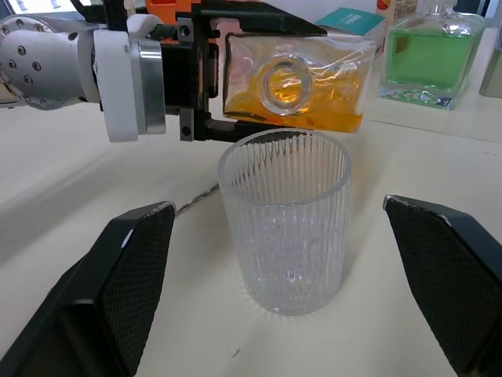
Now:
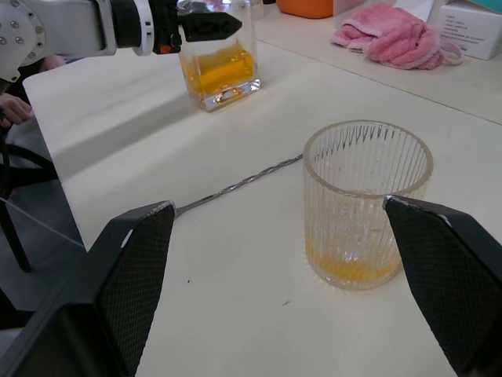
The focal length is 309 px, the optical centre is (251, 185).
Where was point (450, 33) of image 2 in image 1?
hidden
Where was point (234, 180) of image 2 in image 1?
hidden
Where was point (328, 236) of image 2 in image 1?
[265, 260]
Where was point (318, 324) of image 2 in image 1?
[277, 364]
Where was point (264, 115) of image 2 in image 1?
[170, 153]
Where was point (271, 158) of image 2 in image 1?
[185, 194]
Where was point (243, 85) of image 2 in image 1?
hidden
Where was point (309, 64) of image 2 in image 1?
hidden
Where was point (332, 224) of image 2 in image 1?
[267, 245]
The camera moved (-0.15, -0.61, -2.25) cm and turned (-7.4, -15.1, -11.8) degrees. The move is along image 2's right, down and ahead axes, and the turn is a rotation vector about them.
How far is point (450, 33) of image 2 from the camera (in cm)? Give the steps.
In image 1: hidden, so can't triangulate
Depth by eye ~ 42.1 cm
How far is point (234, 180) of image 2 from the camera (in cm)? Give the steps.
In image 1: hidden, so can't triangulate
Depth by eye ~ 31.2 cm
